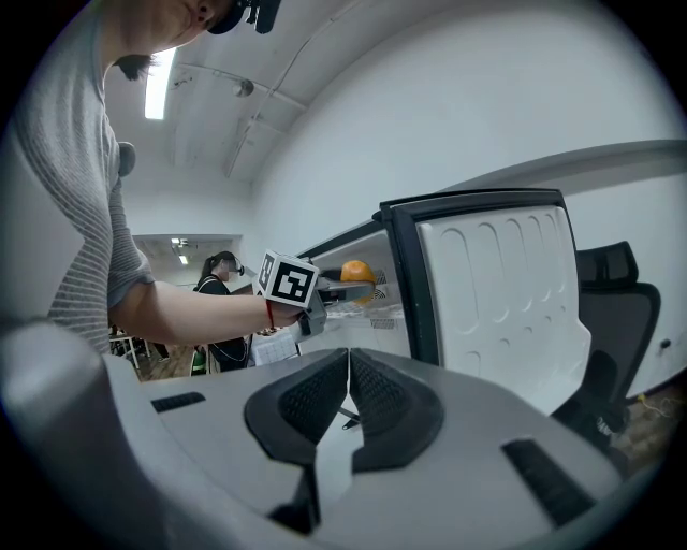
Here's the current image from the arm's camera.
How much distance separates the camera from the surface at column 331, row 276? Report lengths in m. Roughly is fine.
0.3 m

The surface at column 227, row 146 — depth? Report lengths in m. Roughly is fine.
1.8 m

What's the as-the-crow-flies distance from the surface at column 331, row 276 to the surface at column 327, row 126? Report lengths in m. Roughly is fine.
1.6 m

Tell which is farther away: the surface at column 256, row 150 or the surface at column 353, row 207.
the surface at column 256, row 150

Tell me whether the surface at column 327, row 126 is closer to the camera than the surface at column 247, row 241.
yes

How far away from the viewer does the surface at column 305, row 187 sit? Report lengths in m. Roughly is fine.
1.4 m

